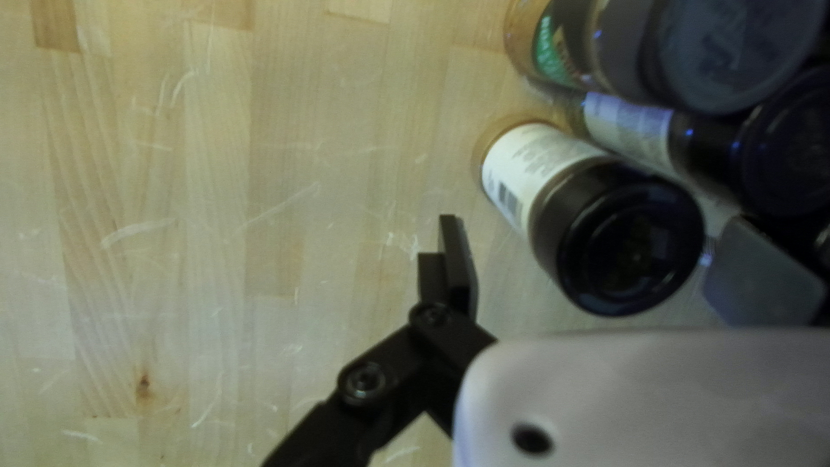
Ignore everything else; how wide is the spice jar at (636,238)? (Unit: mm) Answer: 44 mm
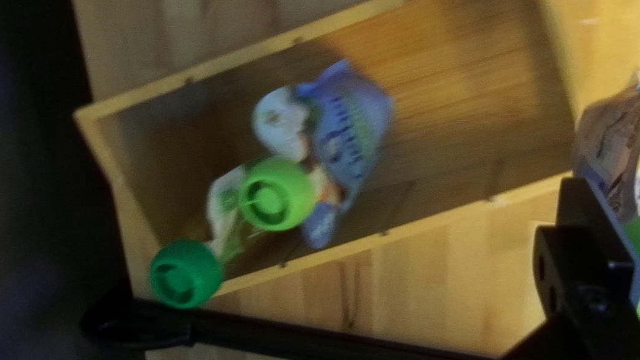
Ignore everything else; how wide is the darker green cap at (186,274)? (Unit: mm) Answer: 36 mm
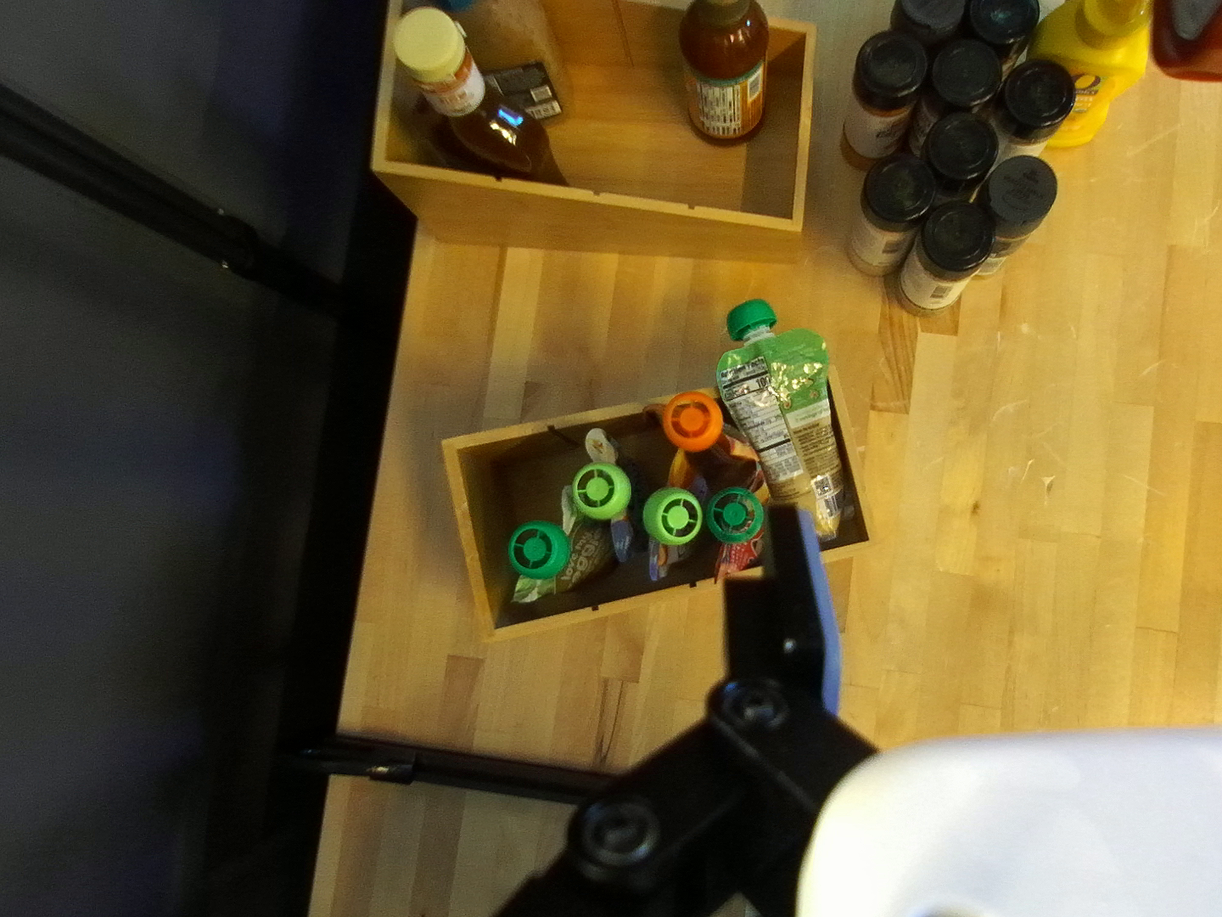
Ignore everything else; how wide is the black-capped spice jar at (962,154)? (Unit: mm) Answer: 44 mm
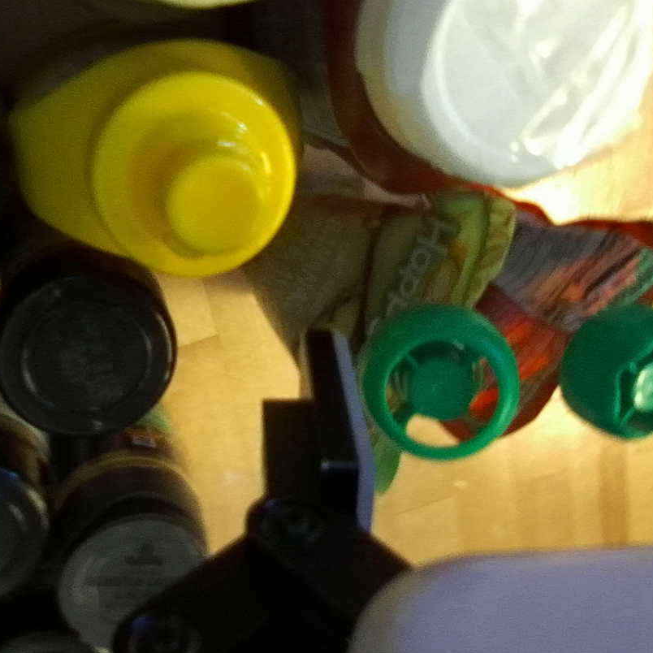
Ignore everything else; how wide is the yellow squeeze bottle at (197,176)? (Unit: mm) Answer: 47 mm
